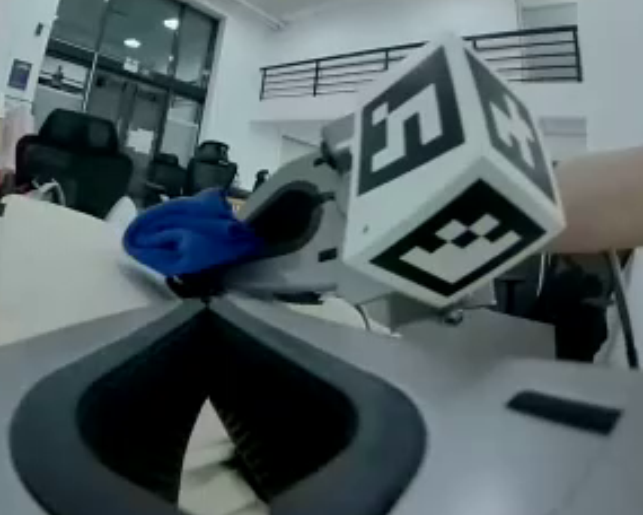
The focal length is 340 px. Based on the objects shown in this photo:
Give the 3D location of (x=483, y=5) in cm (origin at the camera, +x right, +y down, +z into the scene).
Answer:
(291.7, -363.6, 454.7)

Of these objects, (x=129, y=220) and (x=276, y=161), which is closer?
(x=129, y=220)

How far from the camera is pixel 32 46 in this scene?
3032 millimetres

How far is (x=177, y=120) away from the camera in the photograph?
5.741 metres

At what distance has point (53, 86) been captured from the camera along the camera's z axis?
12.117 feet

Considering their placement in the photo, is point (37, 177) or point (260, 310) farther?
point (37, 177)

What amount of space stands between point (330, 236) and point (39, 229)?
20.6cm

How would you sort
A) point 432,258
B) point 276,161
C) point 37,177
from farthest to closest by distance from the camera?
point 276,161, point 37,177, point 432,258

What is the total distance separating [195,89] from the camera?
5.806 m

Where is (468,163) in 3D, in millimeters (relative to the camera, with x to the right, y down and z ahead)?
(44, -25, 100)

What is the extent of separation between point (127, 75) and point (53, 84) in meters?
1.388

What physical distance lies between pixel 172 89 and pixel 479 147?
6.751 m

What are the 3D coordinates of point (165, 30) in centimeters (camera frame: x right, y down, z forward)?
(-276.0, -419.8, 491.6)

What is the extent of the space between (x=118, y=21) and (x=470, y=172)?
6.610 metres

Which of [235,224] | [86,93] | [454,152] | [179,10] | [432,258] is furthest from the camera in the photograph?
[179,10]

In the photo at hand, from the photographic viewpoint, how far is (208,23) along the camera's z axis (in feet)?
18.374

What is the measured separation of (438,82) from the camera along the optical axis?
118 millimetres

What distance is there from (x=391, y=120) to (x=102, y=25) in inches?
252.92

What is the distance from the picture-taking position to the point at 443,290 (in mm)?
151

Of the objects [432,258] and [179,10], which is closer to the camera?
[432,258]

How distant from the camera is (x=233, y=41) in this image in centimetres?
589.0

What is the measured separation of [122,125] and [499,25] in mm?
6513

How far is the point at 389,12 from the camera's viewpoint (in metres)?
5.316
